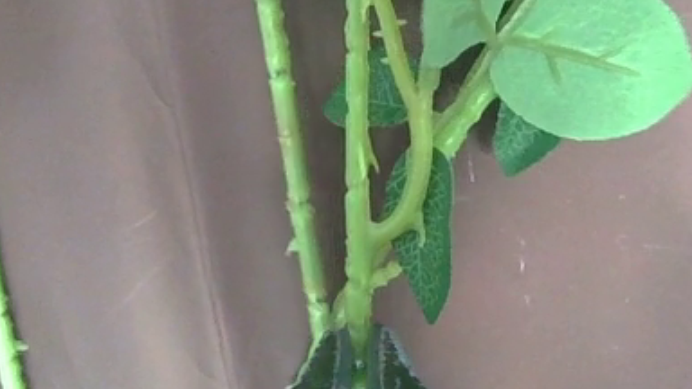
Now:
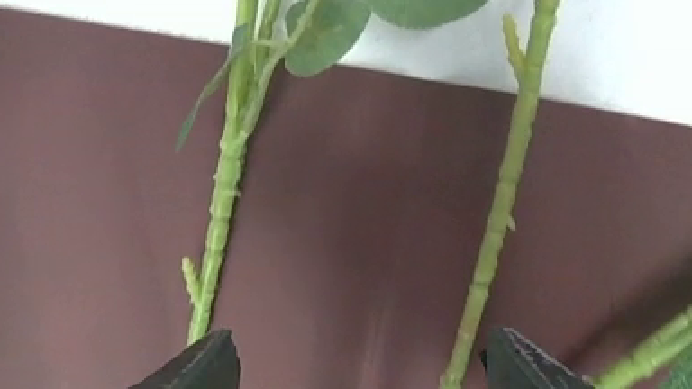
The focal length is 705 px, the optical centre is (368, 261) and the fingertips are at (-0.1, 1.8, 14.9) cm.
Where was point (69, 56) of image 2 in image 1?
out of view
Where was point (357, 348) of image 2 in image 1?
[179, 223]
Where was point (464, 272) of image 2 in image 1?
[256, 68]
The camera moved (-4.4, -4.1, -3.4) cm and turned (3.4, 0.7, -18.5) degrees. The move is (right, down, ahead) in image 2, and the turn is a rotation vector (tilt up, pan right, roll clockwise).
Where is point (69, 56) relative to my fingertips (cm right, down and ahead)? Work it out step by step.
Same point in image 1: out of view, so can't triangulate
Estimated depth ≈ 19.6 cm
Right of the camera = (x − centre x) × depth ÷ focal length = (69 − 368) × 19.6 ÷ 705 = -8.3 cm
Down from the camera = (y − centre y) × depth ÷ focal length = (56 − 261) × 19.6 ÷ 705 = -5.7 cm
From the fingertips = (right, down, depth) − fingertips = (-8.3, -5.7, 19.6) − (-0.1, 1.8, 14.9) = (-8.2, -7.5, 4.7) cm
Between the fingers? no
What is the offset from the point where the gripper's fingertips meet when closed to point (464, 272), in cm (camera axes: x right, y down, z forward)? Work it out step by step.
Same point in image 1: (256, 68)
Lens distortion: small
Corrected for the turn = (256, 68) rotated by (-3.4, -0.7, 18.5) degrees = (309, 85)
Shift in y = 85 − 272 = -187 px
Pixels from centre = 85 − 261 = -176 px
Depth = (focal length × move down − pixels from centre × move ahead) ÷ shift = (705 × (-4.1) − (-176) × (-3.4)) ÷ (-187) = (-2890.5 − 598.4) ÷ (-187) = -3488.9 ÷ (-187) = 18.7 cm
Right of the camera = (x − centre x) × depth ÷ focal length = (464 − 368) × 18.7 ÷ 705 = 2.5 cm
Down from the camera = (y − centre y) × depth ÷ focal length = (272 − 261) × 18.7 ÷ 705 = 0.3 cm
From the fingertips = (right, down, depth) − fingertips = (2.5, 0.3, 18.7) − (-0.1, 1.8, 14.9) = (2.6, -1.5, 3.8) cm
Between the fingers? no
